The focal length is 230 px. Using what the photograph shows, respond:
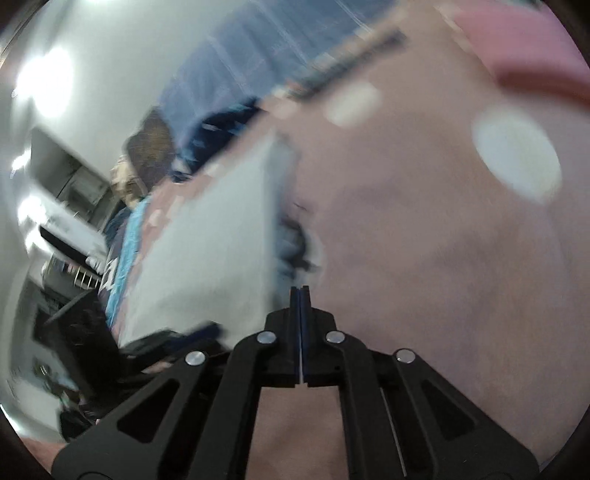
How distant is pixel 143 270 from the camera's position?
471 mm

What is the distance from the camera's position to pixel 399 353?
0.216 ft

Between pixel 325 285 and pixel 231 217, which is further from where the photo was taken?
pixel 231 217

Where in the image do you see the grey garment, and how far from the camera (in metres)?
(221, 236), 0.266 metres

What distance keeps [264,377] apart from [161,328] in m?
0.29

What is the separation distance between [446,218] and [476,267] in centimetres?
3.5

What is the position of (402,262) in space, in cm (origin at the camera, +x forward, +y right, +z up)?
(12.0, 6.1, -1.6)

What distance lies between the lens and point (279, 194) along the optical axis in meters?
0.24

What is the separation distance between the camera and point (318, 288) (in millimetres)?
151

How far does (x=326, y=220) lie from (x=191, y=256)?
0.22 metres

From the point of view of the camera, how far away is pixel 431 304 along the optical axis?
98mm

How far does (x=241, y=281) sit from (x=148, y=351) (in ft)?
0.41

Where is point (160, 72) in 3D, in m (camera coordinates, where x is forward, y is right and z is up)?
(0.940, -0.829, 0.995)

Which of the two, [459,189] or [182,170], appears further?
[182,170]

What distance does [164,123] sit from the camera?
3.541ft

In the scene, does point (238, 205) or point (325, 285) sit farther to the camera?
point (238, 205)

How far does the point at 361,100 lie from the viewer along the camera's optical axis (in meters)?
0.21
